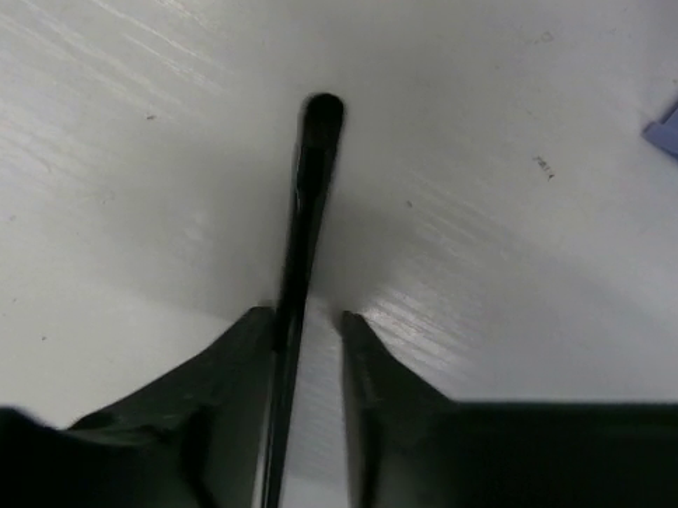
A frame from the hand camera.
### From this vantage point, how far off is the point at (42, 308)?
The range from the camera to the point at (42, 308) is 14.4 cm.

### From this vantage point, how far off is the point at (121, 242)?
The range from the camera to the point at (121, 242) is 13.7 cm.

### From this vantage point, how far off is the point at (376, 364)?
The range from the camera to the point at (376, 364) is 10.1 cm.

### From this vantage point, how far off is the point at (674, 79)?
The range from the camera to the point at (674, 79) is 12.8 cm.

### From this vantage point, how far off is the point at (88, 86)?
The range from the camera to the point at (88, 86) is 12.0 cm.

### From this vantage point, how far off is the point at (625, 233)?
The range from the camera to the point at (625, 233) is 14.5 cm.

